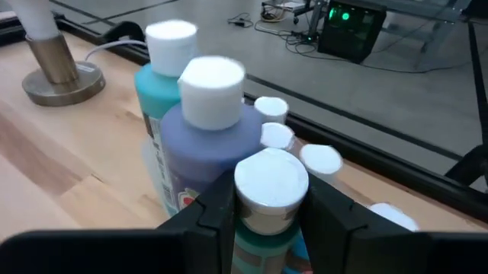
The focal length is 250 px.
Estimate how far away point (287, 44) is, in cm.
285.1
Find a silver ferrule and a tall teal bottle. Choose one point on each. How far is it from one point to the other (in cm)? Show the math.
Silver ferrule: pixel (49, 49), depth ≈ 31.3 cm
Tall teal bottle: pixel (170, 34), depth ≈ 12.6 cm
Offset across the image ≈ 21.9 cm
Depth offset = 31.3 − 12.6 = 18.7 cm
Total distance = √(offset across the image² + depth offset²) = √(21.9² + 18.7²) = 28.8 cm
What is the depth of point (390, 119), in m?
1.924
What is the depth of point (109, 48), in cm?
45.8
